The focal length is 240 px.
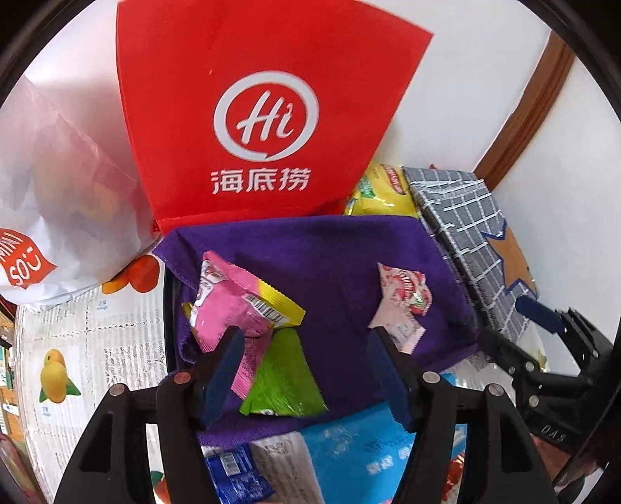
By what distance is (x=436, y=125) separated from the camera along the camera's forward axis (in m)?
0.33

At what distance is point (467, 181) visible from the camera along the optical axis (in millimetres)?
382

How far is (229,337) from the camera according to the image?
3.94 inches

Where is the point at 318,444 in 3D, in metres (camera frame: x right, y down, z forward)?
(0.009, 0.122, 0.134)

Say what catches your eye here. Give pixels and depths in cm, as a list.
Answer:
- pink packet (232, 302): 17.0 cm
- purple cloth (342, 252): 29.2 cm
- strawberry packet (403, 298): 26.0 cm
- green packet (283, 376): 15.0 cm

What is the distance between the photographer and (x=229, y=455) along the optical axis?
5.91 inches

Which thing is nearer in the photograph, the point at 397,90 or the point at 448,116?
the point at 397,90

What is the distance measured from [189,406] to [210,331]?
106mm

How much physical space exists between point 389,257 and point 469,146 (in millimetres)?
384

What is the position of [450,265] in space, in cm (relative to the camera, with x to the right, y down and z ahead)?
(21.3, -0.6, 30.7)

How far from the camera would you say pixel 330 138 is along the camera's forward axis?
191 millimetres

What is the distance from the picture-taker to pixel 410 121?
0.32 metres

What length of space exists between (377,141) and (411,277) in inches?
6.49

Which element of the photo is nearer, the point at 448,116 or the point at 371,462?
the point at 371,462

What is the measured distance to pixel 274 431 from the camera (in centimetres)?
15.1

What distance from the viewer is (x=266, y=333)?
0.18 m

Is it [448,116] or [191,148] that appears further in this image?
[448,116]

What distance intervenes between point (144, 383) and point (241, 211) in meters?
0.20
